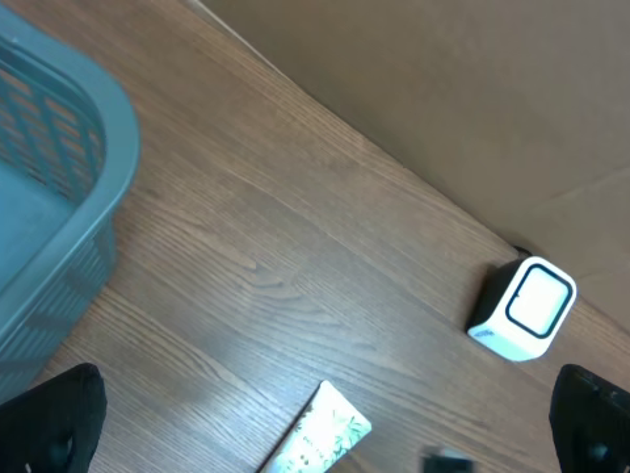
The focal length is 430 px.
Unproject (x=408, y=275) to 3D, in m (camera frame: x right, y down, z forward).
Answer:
(0.131, 0.054, 0.594)

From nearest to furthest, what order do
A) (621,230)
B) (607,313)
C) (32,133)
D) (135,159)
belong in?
(135,159) → (32,133) → (621,230) → (607,313)

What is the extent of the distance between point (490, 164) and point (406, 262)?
0.564ft

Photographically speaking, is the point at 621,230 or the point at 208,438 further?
the point at 621,230

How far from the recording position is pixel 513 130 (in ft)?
1.647

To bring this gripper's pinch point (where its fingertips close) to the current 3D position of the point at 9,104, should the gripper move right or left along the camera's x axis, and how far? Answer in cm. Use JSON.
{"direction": "left", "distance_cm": 23.0}

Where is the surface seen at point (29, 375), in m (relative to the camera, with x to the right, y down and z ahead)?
(-0.263, 0.128, 0.394)

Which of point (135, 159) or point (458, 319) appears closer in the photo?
point (135, 159)

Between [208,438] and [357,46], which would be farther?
[357,46]

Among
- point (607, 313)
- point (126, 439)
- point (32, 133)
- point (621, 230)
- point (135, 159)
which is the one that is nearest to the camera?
point (135, 159)

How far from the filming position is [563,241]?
594 millimetres

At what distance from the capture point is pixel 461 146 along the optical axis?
567mm

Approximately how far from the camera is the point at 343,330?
0.546 metres

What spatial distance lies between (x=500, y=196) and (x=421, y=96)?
182mm

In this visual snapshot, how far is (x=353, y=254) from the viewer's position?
0.581 metres

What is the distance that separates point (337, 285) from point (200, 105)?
0.308 metres

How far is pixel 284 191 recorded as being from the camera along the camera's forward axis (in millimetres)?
581

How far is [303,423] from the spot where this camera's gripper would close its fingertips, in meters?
0.428

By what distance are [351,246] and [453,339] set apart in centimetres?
19.1

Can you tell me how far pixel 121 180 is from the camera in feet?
0.812

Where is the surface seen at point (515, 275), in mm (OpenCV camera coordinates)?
(260, 50, 548)

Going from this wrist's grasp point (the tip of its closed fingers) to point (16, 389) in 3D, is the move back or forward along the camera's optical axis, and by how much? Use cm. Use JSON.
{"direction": "forward", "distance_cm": 28.6}

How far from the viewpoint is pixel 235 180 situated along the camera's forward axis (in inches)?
22.32

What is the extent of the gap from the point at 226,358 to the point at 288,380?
78mm

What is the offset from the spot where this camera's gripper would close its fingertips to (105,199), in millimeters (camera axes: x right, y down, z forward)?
(-119, -55, 148)

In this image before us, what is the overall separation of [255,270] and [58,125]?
282mm

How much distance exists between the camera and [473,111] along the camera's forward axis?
0.514m
